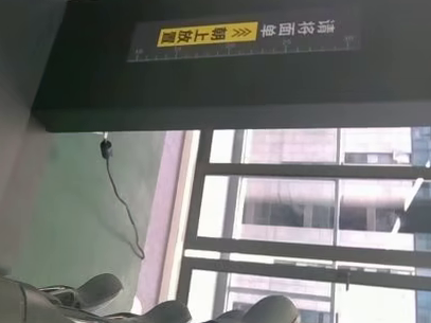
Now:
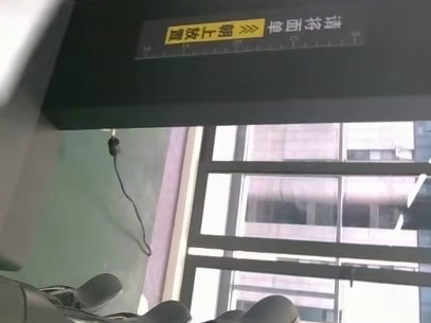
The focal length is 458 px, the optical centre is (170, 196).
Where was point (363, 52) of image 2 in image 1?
[357, 57]
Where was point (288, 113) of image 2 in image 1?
[281, 118]
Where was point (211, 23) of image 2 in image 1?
[204, 26]
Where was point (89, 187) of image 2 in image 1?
[81, 190]
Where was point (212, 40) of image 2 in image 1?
[204, 43]
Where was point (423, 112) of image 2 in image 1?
[417, 118]
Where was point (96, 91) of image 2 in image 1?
[88, 93]
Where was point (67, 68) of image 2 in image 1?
[59, 70]
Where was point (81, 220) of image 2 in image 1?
[72, 223]
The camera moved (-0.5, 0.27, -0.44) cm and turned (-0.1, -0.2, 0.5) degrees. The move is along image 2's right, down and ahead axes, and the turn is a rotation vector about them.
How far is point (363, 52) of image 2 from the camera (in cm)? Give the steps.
Same point in image 1: (357, 57)
Lens distortion: small
Without the rotation = (357, 57) rotated by (0.1, 0.2, -0.5) degrees = (358, 54)
Parallax in x = 358 - 363 = -5 px, too small to triangulate
Depth ≈ 29.8 cm
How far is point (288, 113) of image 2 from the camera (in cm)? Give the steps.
Same point in image 1: (281, 118)
Lens distortion: small
Without the rotation = (281, 118) rotated by (0.1, 0.2, -0.5) degrees = (282, 116)
Parallax in x = 282 - 288 = -6 px, too small to triangulate
Depth ≈ 31.4 cm
